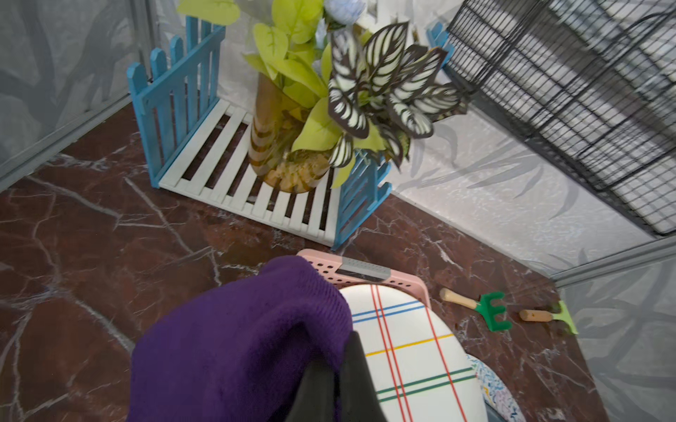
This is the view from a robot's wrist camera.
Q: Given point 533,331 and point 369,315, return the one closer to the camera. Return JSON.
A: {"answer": "point 369,315"}
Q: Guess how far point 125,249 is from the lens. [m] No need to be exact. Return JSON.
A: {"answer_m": 0.29}
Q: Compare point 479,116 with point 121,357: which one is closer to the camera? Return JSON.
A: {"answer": "point 121,357"}
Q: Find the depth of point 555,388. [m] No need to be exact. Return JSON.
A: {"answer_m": 0.49}
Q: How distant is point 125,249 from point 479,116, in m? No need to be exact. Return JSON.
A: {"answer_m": 0.59}
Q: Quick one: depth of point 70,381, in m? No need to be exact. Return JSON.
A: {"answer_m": 0.22}
